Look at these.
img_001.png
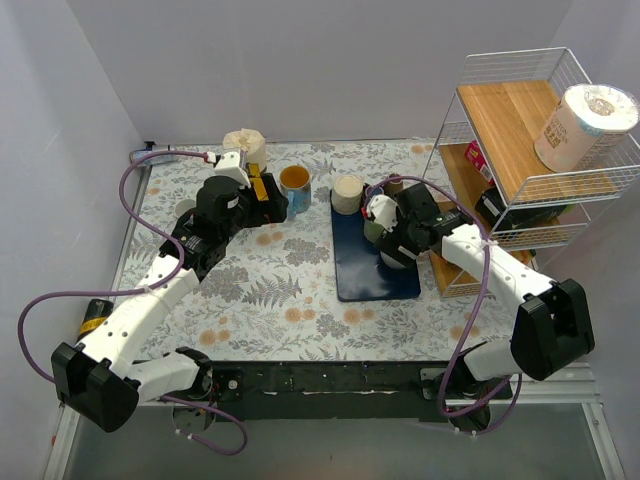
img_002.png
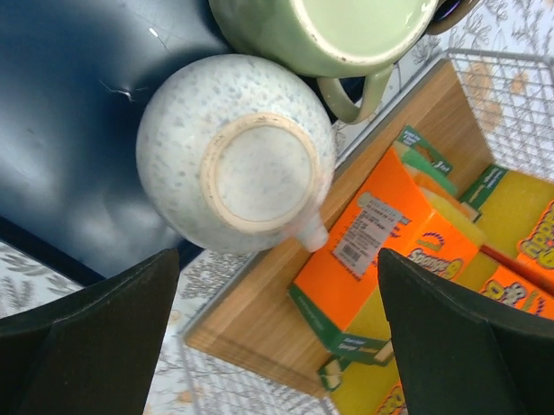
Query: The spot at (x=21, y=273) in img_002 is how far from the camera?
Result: 0.213 m.
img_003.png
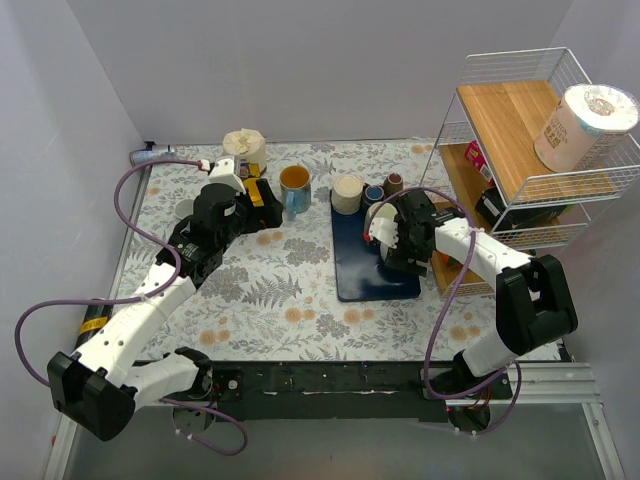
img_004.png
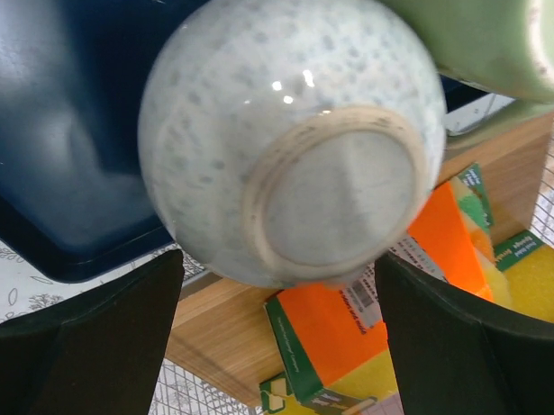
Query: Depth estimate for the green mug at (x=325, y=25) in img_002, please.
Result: 0.133 m.
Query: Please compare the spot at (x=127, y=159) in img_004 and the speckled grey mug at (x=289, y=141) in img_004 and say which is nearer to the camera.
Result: The speckled grey mug at (x=289, y=141) in img_004.
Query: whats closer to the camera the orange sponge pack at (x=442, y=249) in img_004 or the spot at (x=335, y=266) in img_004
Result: The spot at (x=335, y=266) in img_004.
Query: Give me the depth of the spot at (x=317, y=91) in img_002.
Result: 0.237 m.
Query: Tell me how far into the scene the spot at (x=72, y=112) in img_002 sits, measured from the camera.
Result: 0.187 m.
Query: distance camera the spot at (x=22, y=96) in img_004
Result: 0.129 m.
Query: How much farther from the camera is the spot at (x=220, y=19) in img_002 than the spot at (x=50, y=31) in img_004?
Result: 0.065 m.
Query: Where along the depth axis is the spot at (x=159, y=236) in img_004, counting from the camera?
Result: 0.179 m.
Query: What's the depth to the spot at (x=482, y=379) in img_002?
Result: 0.069 m.
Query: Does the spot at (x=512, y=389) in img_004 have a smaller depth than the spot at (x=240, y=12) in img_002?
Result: Yes.
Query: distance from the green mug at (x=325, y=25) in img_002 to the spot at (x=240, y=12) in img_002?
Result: 0.044 m.
